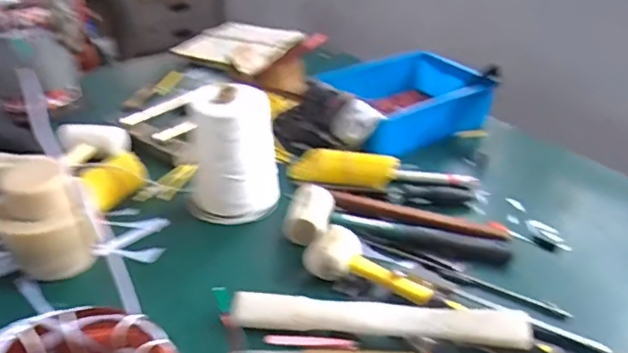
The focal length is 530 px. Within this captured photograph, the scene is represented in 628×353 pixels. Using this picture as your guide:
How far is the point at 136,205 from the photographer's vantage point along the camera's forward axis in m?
0.773

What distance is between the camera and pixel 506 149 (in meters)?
0.952

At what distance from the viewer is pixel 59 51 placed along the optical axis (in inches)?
39.61

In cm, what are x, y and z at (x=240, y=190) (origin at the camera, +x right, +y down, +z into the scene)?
(-9.8, 1.9, 71.2)

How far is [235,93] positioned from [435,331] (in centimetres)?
38.6

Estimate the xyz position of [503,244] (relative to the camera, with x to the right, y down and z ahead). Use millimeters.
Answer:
(242, 87, 677)

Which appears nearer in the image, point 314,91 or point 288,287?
point 288,287

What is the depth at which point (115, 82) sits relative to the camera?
4.397ft

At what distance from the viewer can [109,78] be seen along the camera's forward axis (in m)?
1.368

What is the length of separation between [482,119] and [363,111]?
0.271 metres

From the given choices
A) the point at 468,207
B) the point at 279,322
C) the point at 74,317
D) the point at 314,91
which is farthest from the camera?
the point at 314,91

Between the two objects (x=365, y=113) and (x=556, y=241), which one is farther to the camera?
(x=365, y=113)

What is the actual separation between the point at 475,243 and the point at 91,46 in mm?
1370

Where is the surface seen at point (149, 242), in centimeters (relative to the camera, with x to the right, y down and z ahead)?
(-22.2, 8.9, 71.6)

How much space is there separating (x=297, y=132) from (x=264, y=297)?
0.434m

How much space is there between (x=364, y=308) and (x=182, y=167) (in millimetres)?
415

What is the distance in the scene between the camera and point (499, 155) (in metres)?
0.965

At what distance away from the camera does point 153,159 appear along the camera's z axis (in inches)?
34.95

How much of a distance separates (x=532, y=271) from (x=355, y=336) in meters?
0.261

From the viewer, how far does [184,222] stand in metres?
0.764

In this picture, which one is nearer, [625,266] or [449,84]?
[625,266]

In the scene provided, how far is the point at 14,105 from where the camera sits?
997 millimetres

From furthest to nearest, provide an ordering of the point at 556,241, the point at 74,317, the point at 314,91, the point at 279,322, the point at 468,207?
the point at 314,91 > the point at 468,207 > the point at 556,241 > the point at 279,322 > the point at 74,317
